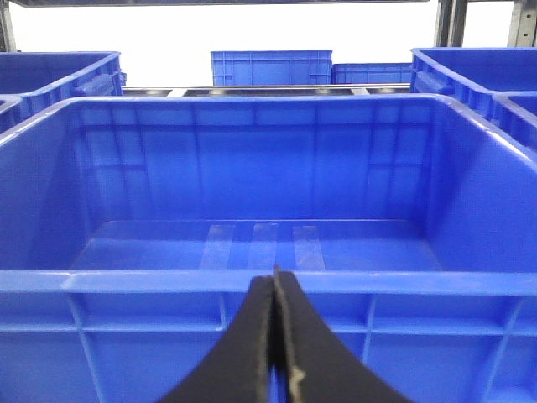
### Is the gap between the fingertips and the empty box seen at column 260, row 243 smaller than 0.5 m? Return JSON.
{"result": true}

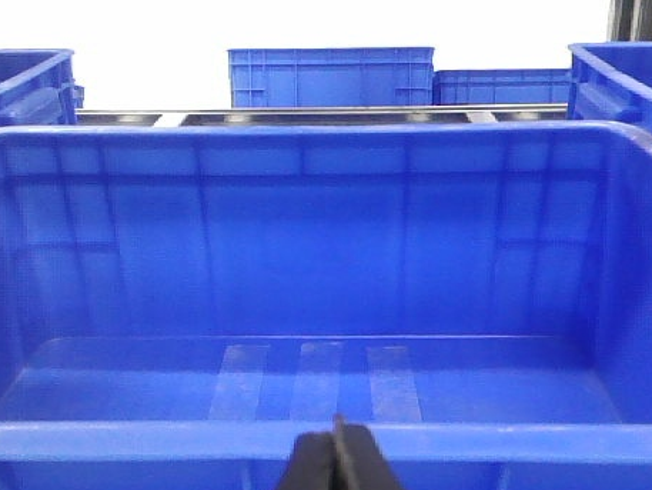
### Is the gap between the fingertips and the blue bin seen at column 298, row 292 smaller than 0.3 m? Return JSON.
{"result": false}

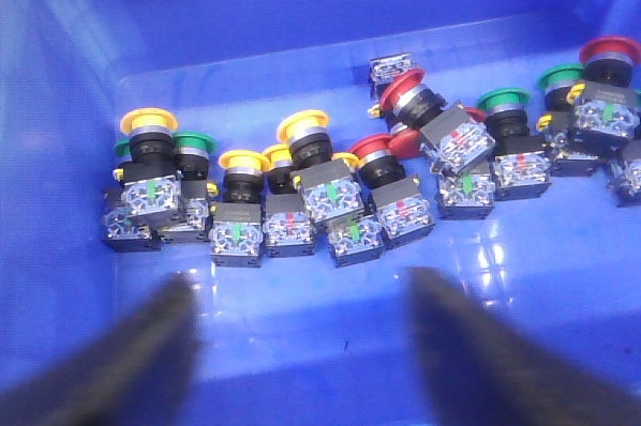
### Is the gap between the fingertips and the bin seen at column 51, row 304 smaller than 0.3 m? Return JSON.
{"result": true}

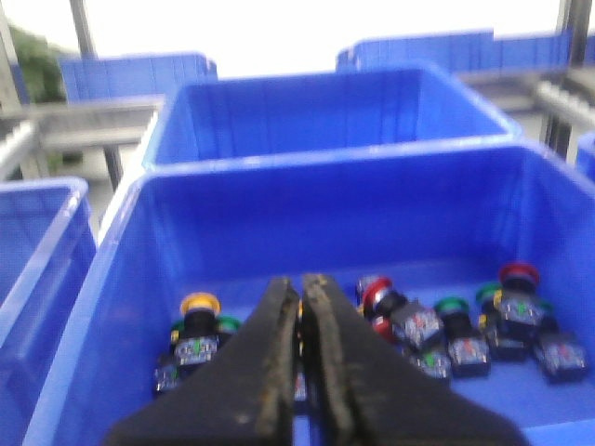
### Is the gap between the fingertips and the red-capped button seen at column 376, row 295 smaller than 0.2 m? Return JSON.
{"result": false}

